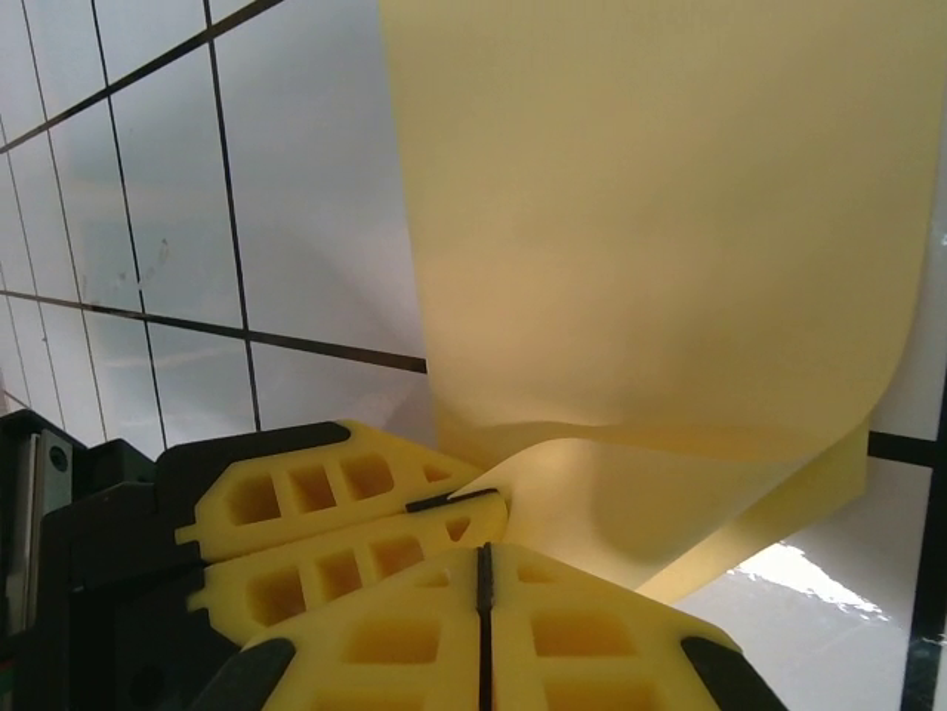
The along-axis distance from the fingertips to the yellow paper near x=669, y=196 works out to 34 millimetres.
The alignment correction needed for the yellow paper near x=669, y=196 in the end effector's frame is 32 millimetres to the right and 53 millimetres up.
